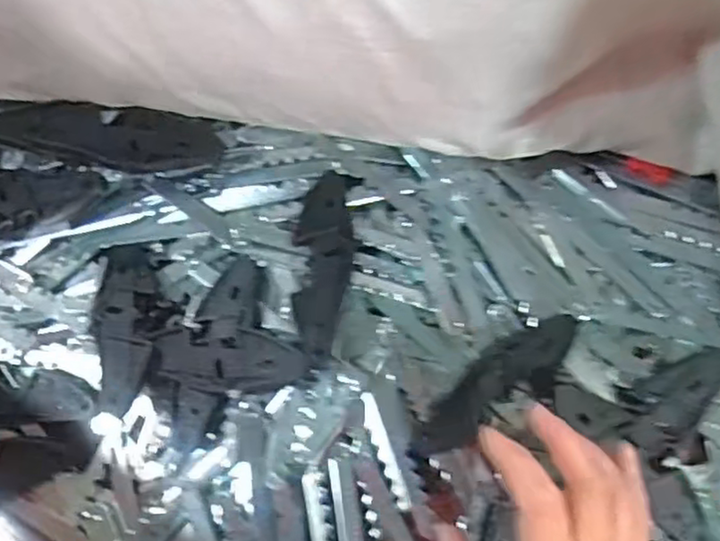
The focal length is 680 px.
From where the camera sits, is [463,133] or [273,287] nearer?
[463,133]

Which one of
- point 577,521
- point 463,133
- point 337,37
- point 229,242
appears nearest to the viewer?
point 577,521

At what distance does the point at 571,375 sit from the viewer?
435 millimetres

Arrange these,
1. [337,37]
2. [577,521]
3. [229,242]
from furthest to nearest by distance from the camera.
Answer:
1. [229,242]
2. [337,37]
3. [577,521]

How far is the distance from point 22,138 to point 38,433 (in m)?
0.193

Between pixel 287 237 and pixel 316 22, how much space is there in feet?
0.490

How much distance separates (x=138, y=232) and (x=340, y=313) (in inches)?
6.02

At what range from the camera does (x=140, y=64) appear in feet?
1.286

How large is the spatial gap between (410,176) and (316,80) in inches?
4.60

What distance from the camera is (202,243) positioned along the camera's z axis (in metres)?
0.458

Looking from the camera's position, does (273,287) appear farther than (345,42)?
Yes

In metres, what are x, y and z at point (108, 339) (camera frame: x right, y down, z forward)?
(-0.159, 0.044, 0.427)

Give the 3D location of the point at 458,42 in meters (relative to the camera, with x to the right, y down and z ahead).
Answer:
(0.049, -0.113, 0.337)

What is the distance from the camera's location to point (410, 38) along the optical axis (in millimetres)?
341

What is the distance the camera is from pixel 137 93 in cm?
41.7

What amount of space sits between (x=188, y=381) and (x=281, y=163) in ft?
0.529

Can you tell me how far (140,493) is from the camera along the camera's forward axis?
43.9cm

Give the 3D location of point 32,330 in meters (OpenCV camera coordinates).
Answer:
(-0.221, 0.041, 0.453)

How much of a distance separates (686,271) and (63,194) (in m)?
0.412

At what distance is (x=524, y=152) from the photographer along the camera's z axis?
1.410 ft

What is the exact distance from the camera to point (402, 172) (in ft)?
1.571

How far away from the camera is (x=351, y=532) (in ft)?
1.387
